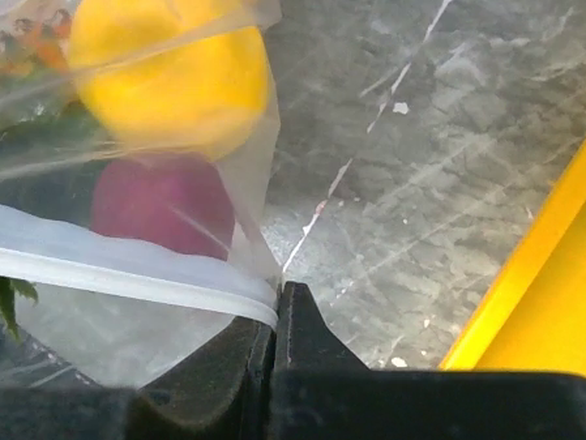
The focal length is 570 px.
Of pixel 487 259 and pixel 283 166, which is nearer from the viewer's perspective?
pixel 487 259

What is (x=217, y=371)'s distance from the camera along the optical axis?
0.281ft

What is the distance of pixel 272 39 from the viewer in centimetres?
30.9

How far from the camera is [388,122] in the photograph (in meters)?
0.30

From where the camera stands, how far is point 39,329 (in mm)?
384

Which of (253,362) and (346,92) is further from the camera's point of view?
(346,92)

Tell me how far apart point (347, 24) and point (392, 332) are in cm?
17.1

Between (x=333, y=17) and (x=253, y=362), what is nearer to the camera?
(x=253, y=362)

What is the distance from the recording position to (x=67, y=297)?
0.38 m

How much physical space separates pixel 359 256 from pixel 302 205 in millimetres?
43

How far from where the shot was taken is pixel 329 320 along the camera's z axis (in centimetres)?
32.9

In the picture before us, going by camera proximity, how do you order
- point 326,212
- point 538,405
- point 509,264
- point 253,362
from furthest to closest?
point 326,212 → point 509,264 → point 253,362 → point 538,405

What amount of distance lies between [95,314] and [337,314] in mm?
160

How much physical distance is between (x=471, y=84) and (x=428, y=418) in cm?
28.0

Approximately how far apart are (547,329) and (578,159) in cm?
11.1

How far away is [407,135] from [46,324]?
267mm

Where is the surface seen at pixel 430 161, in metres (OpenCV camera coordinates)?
(0.073, -0.031, 0.299)

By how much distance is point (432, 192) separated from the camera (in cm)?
30.1

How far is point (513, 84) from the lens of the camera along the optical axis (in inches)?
11.08

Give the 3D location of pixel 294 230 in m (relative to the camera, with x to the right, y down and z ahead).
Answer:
(0.001, 0.006, 0.325)

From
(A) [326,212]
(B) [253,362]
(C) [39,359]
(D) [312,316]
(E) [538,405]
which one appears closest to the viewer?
(E) [538,405]

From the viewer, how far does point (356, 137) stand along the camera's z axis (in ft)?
1.00

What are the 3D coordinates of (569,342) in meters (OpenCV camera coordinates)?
(0.146, 0.065, 0.294)
